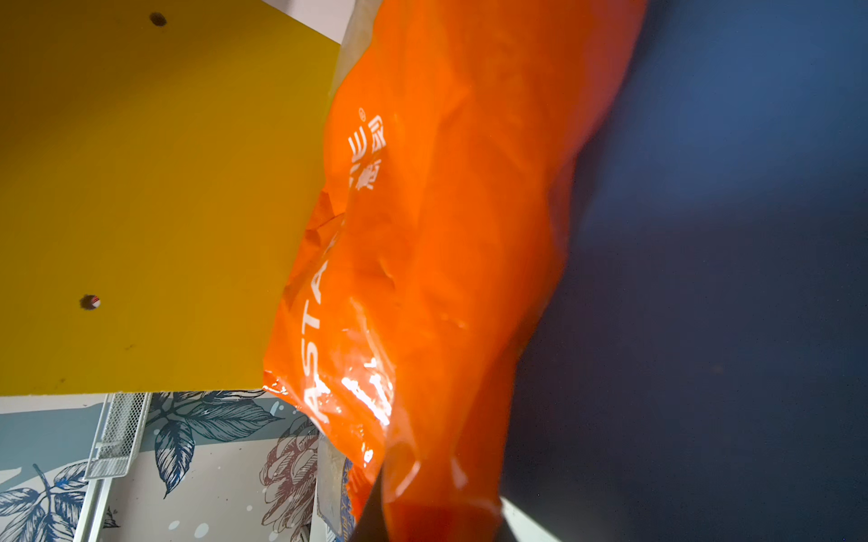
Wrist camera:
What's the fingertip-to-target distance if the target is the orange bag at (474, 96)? Approximately 9 centimeters.
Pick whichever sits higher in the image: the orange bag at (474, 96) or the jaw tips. The orange bag at (474, 96).
